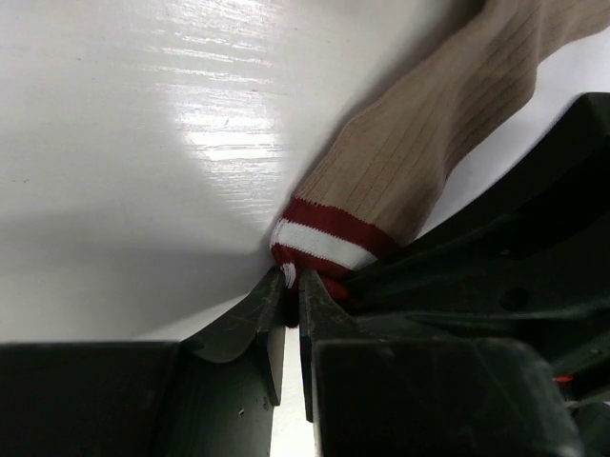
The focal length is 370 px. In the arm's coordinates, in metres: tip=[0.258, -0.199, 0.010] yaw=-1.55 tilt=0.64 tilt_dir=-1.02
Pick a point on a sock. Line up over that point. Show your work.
Sock: at (365, 202)
Spot straight below the gripper: (287, 268)
Gap right in the image ≈ 0.037 m
Gap up in the image ≈ 0.020 m
Image right, in the arm's axes = (cos(yaw), sin(yaw)) = (cos(-1.55), sin(-1.55)) = (0.021, -1.000)
Image up, in the arm's axes = (-sin(yaw), cos(yaw)) = (1.000, 0.021)
Move = gap right × image right + gap up × image up = 0.037 × (0.021, -1.000) + 0.020 × (1.000, 0.021) = (0.021, -0.037) m
Goal = tip + move = (0.258, -0.199) + (0.021, -0.037) = (0.279, -0.236) m
Length of the move = √(0.021² + (-0.037)²) = 0.043 m
Lined up before the move (within 0.02 m)? 0.043 ≥ 0.02, so no
